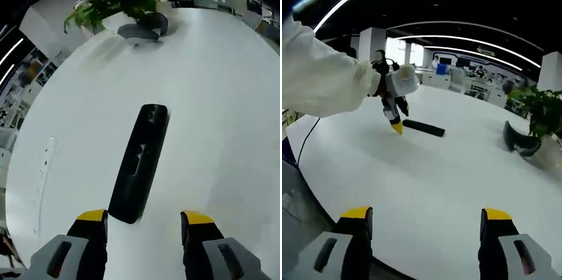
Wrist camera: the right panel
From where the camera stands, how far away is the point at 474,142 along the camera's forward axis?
1.277 ft

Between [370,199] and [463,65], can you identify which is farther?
[463,65]

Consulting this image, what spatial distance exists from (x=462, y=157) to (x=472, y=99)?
758 millimetres

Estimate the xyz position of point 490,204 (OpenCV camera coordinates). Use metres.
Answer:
(0.144, 0.135, 0.204)

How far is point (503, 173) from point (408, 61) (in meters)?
5.84

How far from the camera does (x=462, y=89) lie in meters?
1.89

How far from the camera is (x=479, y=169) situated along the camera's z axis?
289mm

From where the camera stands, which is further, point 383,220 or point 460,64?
point 460,64

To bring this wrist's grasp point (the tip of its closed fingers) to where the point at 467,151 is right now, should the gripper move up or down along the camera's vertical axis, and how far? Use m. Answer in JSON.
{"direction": "up", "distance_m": 0.033}

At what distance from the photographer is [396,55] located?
4.17 m

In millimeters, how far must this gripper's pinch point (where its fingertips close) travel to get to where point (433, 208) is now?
98

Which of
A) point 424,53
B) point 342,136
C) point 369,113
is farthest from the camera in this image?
point 424,53

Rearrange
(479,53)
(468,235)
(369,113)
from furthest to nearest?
1. (479,53)
2. (369,113)
3. (468,235)

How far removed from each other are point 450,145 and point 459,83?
6.319 ft

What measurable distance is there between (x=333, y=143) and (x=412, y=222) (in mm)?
338

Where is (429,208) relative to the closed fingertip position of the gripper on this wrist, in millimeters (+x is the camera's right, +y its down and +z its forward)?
(-2, 58, 78)

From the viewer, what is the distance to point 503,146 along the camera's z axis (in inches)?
15.40

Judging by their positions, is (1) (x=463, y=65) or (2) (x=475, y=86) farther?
(1) (x=463, y=65)

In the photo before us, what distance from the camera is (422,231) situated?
16.1 cm

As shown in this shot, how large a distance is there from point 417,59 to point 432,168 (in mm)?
6110

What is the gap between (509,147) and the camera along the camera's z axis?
1.218 ft

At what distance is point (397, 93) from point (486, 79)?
5.26m

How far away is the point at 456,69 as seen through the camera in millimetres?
1816

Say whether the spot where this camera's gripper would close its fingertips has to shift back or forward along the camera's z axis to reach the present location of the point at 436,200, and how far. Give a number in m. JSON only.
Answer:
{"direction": "forward", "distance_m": 0.092}

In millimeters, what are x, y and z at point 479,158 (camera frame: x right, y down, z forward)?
(166, 51, 325)

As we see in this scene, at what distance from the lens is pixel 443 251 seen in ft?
0.43

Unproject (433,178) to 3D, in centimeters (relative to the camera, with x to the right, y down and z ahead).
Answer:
(2.5, 8.4, 25.7)
